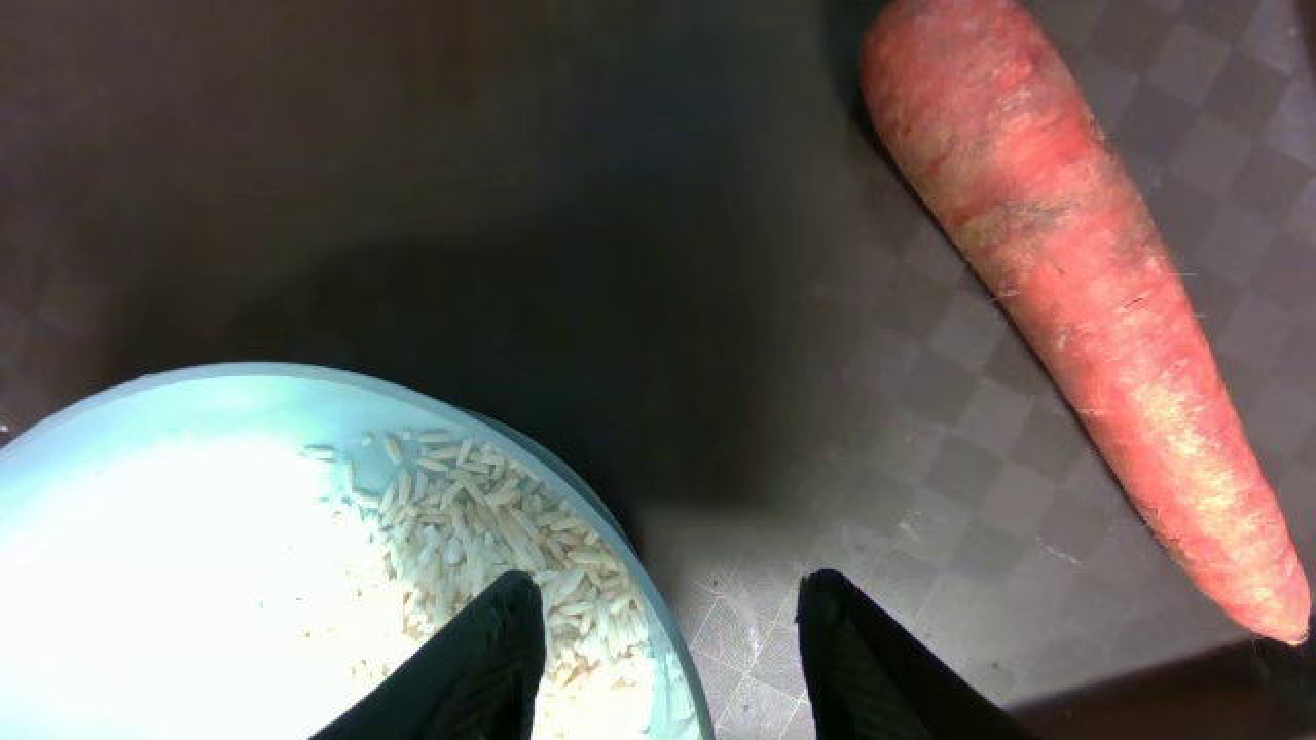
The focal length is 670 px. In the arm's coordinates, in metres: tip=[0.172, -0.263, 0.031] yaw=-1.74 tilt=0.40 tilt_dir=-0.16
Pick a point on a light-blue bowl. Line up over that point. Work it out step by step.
Light-blue bowl: at (130, 658)
Spot straight below the gripper: (659, 528)
Gap right in the picture ~ -0.094 m
Gap up in the picture ~ -0.020 m
Picture right, in the arm's axes = (cos(yaw), sin(yaw)) = (cos(-1.74), sin(-1.74)) = (-0.168, -0.986)
Picture up, in the arm's axes = (-sin(yaw), cos(yaw)) = (0.986, -0.168)
Move = gap right * picture right + gap up * picture up = -0.094 * (-0.168, -0.986) + (-0.020) * (0.986, -0.168) = (-0.004, 0.096) m
Goal = tip + move = (0.172, -0.263) + (-0.004, 0.096) = (0.168, -0.167) m
Distance to move = sqrt((-0.004)**2 + 0.096**2) = 0.096 m
Lined up already (within 0.02 m)? 0.096 >= 0.02, so no
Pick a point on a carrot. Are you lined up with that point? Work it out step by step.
Carrot: at (990, 132)
Spot straight below the gripper: (659, 528)
Gap right in the picture ~ 0.050 m
Gap up in the picture ~ 0.069 m
Picture right, in the arm's axes = (cos(yaw), sin(yaw)) = (cos(-1.74), sin(-1.74)) = (-0.168, -0.986)
Picture up, in the arm's axes = (-sin(yaw), cos(yaw)) = (0.986, -0.168)
Move = gap right * picture right + gap up * picture up = 0.050 * (-0.168, -0.986) + 0.069 * (0.986, -0.168) = (0.060, -0.061) m
Goal = tip + move = (0.172, -0.263) + (0.060, -0.061) = (0.232, -0.324) m
Distance to move = sqrt(0.060**2 + (-0.061)**2) = 0.086 m
Lined up (within 0.02 m)? 0.086 >= 0.02, so no
